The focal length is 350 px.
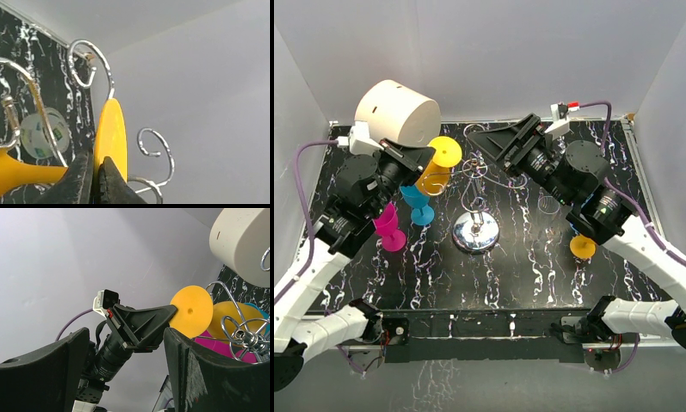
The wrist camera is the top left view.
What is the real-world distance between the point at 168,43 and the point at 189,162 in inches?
12.76

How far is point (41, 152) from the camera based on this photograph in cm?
65.4

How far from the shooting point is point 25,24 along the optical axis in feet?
2.545

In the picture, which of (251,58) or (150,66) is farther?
(150,66)

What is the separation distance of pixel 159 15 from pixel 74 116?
33.2 cm

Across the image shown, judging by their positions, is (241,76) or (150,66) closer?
(241,76)

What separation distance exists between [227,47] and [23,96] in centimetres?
49.4

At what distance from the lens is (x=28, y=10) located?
0.780 meters

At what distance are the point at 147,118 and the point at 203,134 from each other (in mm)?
155

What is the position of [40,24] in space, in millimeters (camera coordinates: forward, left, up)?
(826, 225, 183)

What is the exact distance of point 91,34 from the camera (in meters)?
0.933

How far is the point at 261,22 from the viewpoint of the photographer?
85.2cm

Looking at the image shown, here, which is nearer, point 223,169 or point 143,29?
point 223,169

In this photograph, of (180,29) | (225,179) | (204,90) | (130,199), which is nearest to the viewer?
(130,199)

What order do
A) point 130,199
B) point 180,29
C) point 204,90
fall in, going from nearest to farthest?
point 130,199
point 204,90
point 180,29

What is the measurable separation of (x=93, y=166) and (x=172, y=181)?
73.3cm

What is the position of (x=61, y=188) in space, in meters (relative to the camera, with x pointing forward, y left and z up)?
(0.100, 0.021, -0.025)

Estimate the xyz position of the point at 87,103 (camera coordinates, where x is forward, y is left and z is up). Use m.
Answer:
(0.915, 0.127, -0.003)

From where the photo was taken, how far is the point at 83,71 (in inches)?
37.92

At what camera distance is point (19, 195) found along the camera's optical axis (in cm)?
60.0

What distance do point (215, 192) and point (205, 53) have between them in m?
0.337

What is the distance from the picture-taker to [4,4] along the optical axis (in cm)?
72.5

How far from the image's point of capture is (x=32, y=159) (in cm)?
66.0
